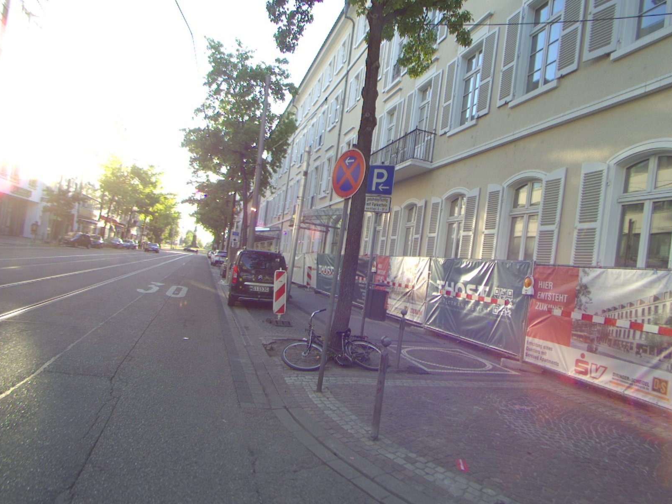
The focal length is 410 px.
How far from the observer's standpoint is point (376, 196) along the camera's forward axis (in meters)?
8.40

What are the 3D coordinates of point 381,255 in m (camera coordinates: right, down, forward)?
(1.74, 0.14, 15.85)

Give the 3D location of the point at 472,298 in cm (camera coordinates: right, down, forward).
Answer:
(310, 102, 935)

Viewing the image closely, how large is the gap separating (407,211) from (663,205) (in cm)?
867

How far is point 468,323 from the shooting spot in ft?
30.8

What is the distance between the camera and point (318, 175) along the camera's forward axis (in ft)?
89.1

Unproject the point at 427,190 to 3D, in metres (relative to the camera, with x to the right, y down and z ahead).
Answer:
(2.94, -1.90, 13.30)

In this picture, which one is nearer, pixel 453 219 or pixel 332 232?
pixel 453 219

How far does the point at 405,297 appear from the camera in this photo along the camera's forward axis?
39.7 ft

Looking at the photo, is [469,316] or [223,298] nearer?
[469,316]

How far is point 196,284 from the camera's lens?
20.2m

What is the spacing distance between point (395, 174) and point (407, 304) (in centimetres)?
489

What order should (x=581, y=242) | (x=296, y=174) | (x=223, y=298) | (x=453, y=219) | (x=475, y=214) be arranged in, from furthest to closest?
(x=296, y=174) → (x=223, y=298) → (x=453, y=219) → (x=475, y=214) → (x=581, y=242)

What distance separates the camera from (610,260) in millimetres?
7142

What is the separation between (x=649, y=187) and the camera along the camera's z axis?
22.1 ft

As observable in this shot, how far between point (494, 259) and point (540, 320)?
245 centimetres

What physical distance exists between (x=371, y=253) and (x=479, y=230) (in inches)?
282

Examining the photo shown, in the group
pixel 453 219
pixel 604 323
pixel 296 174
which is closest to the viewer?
pixel 604 323

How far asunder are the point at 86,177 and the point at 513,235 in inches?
2430

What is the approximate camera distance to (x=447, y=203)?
1224 cm

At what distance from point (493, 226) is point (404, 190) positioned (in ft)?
17.6

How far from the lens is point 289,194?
3732 centimetres

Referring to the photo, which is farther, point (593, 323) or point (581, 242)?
point (581, 242)
